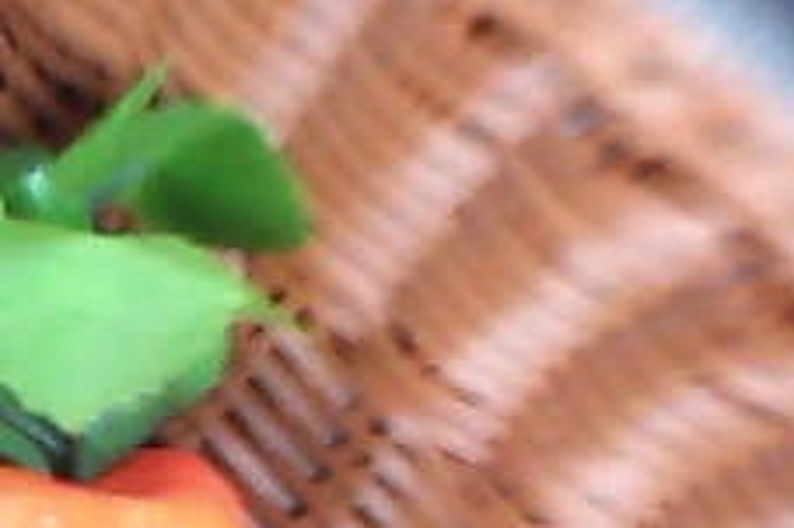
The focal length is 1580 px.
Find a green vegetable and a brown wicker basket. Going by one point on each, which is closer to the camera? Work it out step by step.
Green vegetable: at (54, 326), depth: about 14.1 cm
Brown wicker basket: at (662, 480), depth: about 19.0 cm
Depths: 14.1 < 19.0
Answer: green vegetable
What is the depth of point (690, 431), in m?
0.18
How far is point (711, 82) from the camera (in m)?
0.16
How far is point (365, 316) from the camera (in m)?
0.20
